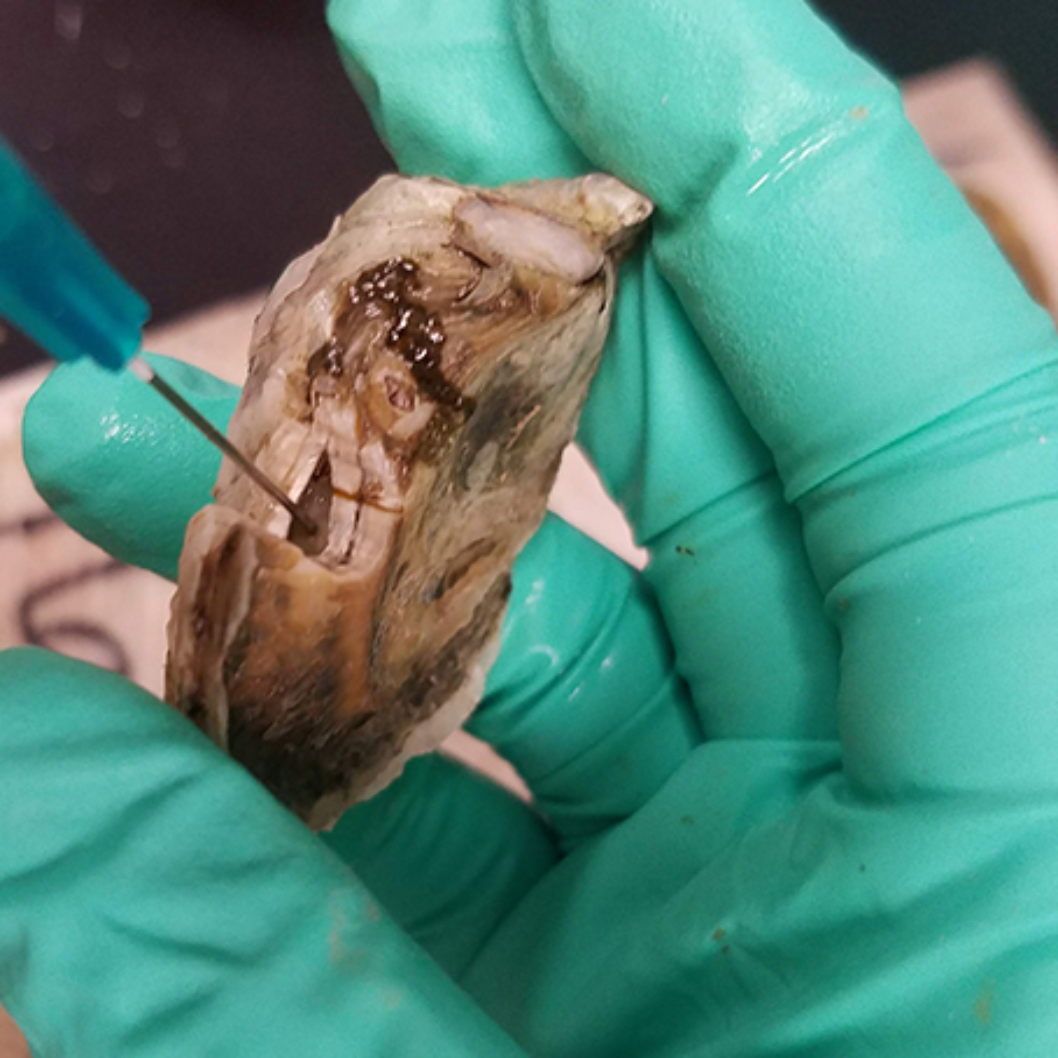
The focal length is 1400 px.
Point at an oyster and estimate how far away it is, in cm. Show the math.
Position in the image: (390, 474)
Edge pixels: (259, 777), (520, 185)
Size in pixels = sqrt((520 - 259)^2 + (777 - 185)^2) = 647 px
True size: about 4.3 cm
Distance = focal length * true size / size in pixels = 1400 * 4.3 / 647 = 9.3 cm
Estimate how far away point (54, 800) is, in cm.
9.0
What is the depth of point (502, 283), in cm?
9.3
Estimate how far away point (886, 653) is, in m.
0.10
